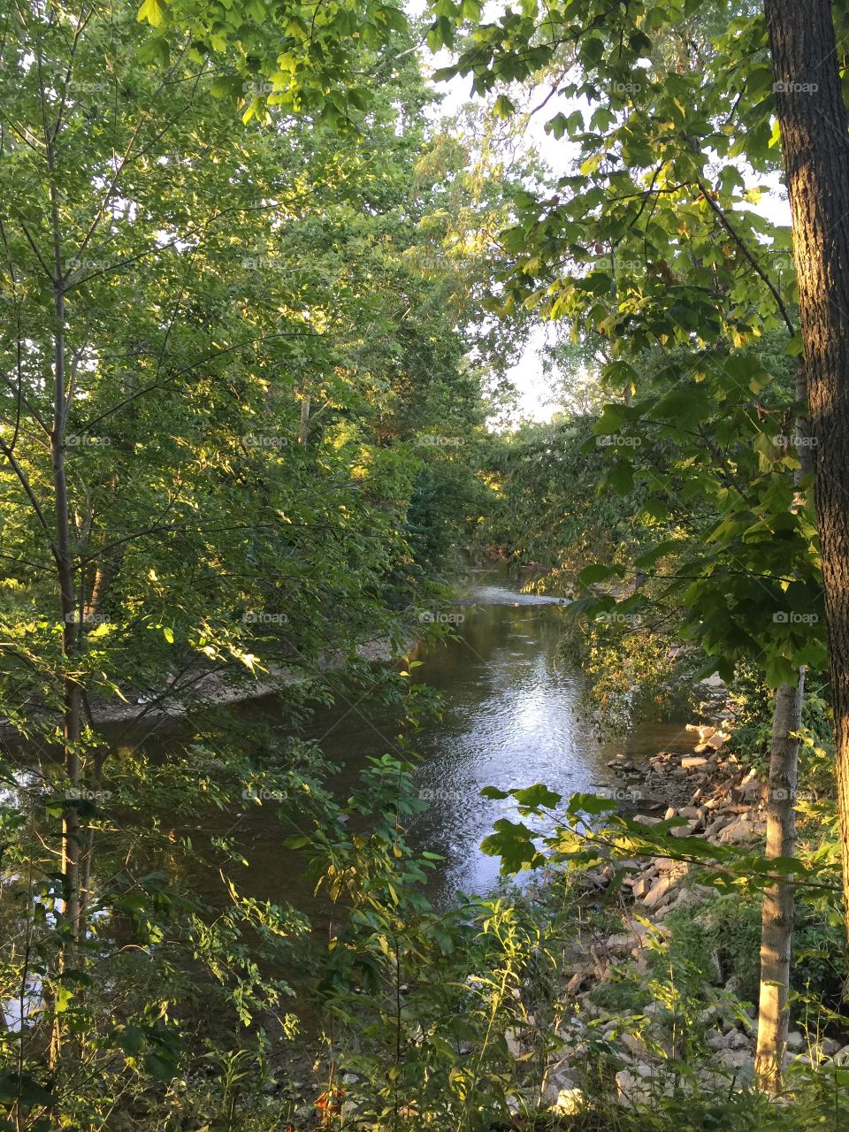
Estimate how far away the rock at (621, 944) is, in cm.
735.5
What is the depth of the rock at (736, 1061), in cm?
446.9
